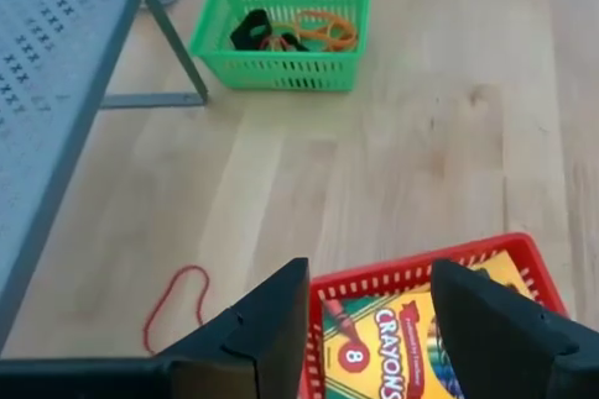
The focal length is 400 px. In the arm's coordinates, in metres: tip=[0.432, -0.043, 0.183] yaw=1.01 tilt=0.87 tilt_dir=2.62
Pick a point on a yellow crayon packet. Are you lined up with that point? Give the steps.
Yellow crayon packet: at (400, 353)
Spot straight below the gripper: (366, 353)
Gap right in the image ~ 0.018 m
Gap up in the image ~ 0.000 m
Image right, in the arm's axes = (cos(yaw), sin(yaw)) = (cos(1.01), sin(1.01)) = (0.532, 0.847)
Image up, in the arm's axes = (-sin(yaw), cos(yaw)) = (-0.847, 0.532)
Move = gap right * image right + gap up * image up = 0.018 * (0.532, 0.847) + 0.000 * (-0.847, 0.532) = (0.010, 0.015) m
Goal = tip + move = (0.432, -0.043) + (0.010, 0.015) = (0.442, -0.028) m
Distance to move = sqrt(0.010**2 + 0.015**2) = 0.018 m
Lined up (within 0.02 m)? 0.018 < 0.02, so yes
